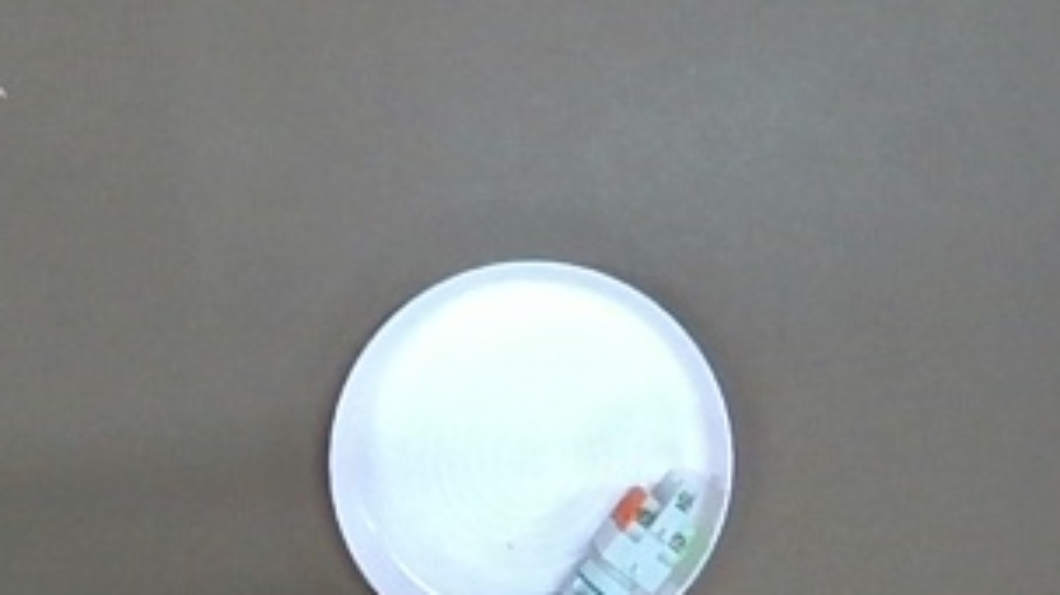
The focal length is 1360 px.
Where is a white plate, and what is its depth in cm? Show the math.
Pixel: (526, 393)
Edge pixels: (330, 462), (732, 462)
Size in pixels = 732 - 330 = 402 px
Actual size ~ 18.5 cm
Depth = focal length * actual size / size in pixels = 1360 * 18.5 / 402 = 62.6 cm
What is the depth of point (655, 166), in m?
0.631
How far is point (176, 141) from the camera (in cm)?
62.7
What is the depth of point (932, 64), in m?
0.631
